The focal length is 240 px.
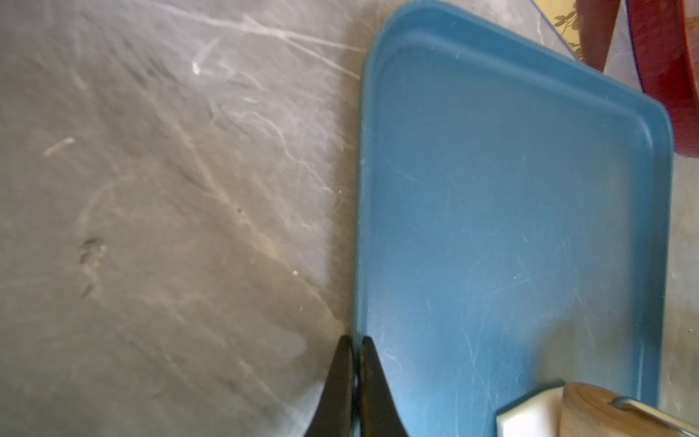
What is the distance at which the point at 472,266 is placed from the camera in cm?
11.9

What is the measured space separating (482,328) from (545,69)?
0.137m

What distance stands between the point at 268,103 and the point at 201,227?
0.044 m

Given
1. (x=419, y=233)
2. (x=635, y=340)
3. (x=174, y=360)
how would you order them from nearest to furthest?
(x=174, y=360), (x=419, y=233), (x=635, y=340)

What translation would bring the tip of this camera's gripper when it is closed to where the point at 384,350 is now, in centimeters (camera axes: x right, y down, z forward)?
(1.4, 0.3, 0.6)

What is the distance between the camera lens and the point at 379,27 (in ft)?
0.328

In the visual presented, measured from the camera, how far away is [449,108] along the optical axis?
0.115 metres

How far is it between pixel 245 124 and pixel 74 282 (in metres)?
0.062

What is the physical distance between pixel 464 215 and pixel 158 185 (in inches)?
4.76

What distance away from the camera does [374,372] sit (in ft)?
0.242

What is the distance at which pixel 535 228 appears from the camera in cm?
13.6

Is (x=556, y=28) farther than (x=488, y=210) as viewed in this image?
Yes

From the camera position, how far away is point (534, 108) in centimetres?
13.7

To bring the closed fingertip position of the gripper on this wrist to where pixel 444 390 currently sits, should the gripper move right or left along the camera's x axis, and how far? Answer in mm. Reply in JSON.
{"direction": "right", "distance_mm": 44}

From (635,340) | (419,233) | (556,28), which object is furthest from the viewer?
(635,340)

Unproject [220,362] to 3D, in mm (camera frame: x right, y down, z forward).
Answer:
(-43, 46, 80)

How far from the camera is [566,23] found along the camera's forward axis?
6.04 inches

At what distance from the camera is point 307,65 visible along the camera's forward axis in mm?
89

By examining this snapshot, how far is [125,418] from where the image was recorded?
7.1cm

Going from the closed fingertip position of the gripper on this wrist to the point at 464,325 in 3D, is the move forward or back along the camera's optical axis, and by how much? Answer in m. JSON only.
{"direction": "forward", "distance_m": 0.022}

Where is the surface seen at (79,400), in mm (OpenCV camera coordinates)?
(-75, 49, 67)

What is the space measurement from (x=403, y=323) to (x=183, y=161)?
0.099 m

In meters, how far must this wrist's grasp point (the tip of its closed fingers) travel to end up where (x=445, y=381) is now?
0.053

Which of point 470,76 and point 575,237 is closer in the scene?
point 470,76

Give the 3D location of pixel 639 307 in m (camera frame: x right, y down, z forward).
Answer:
(0.223, 0.069, 0.188)

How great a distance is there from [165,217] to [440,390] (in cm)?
13.0

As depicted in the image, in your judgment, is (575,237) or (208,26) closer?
(208,26)
